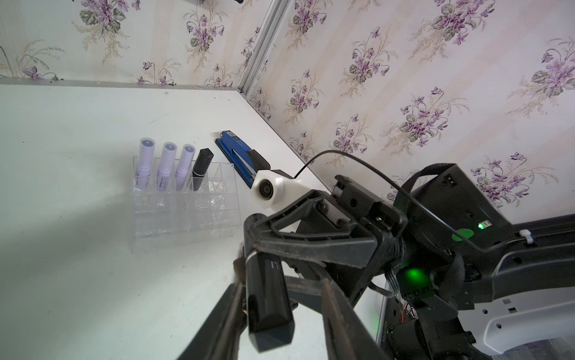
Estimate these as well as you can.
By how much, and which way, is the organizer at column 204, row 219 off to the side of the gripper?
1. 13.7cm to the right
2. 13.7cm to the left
2. 13.7cm to the left
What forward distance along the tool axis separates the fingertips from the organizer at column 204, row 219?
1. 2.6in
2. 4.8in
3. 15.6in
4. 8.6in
4. 8.6in
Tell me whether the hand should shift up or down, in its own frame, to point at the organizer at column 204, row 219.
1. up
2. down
2. down
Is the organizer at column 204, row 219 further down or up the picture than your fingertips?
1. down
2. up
2. up
